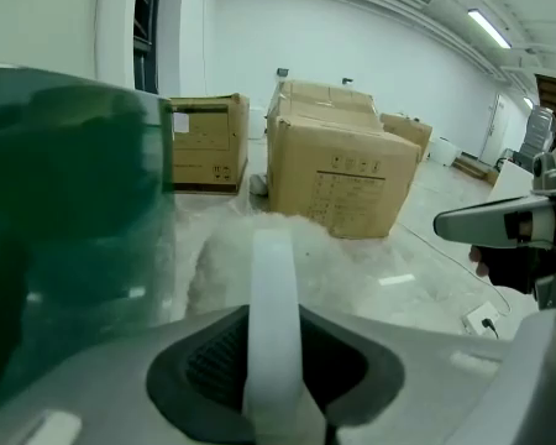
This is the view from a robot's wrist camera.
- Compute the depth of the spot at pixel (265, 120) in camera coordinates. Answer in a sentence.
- The depth of the spot at pixel (265, 120) is 232.2 centimetres.
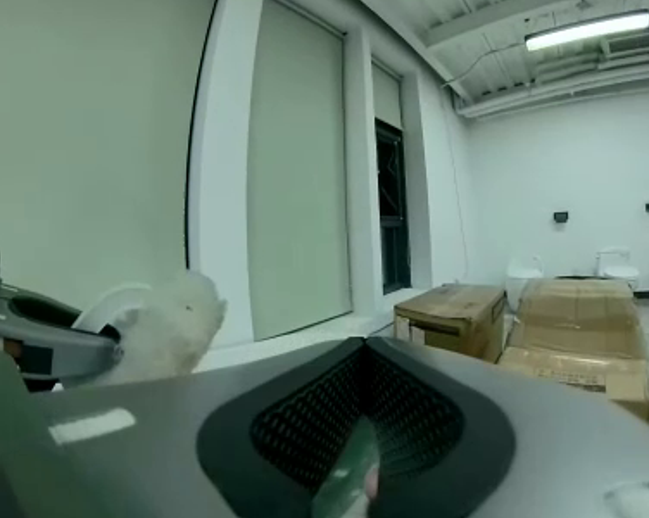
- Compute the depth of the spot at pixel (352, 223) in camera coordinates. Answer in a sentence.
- The depth of the spot at pixel (352, 223) is 167.3 centimetres.
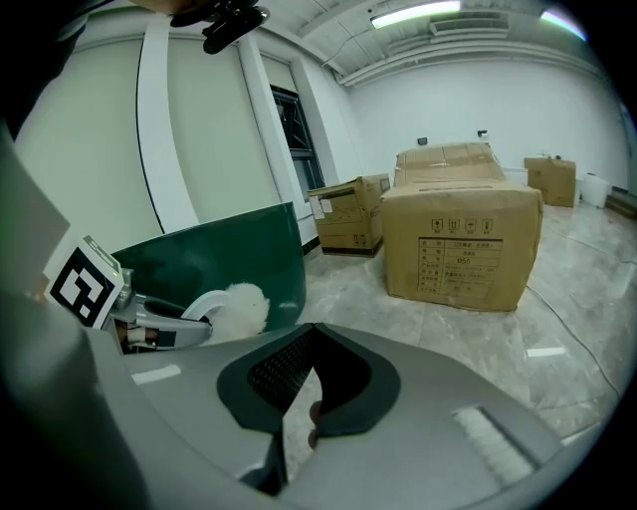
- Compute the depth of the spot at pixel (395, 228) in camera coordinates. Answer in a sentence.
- The depth of the spot at pixel (395, 228) is 48.3 centimetres.
